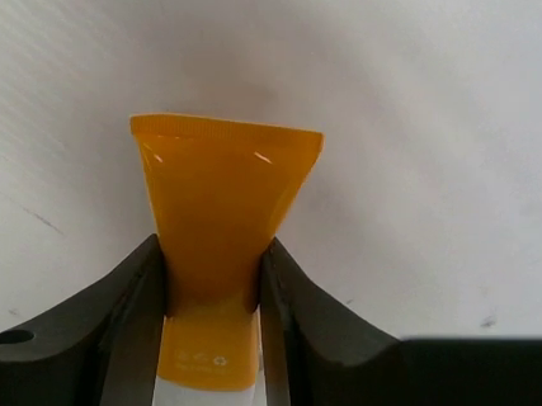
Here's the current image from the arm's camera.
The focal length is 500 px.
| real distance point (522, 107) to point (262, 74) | 3.3 in |
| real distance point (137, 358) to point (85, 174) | 3.5 in |
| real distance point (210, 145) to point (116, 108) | 2.0 in |
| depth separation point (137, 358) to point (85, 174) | 2.8 in |
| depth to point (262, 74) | 5.9 in |
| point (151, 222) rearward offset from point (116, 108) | 1.0 in |
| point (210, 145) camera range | 4.7 in |
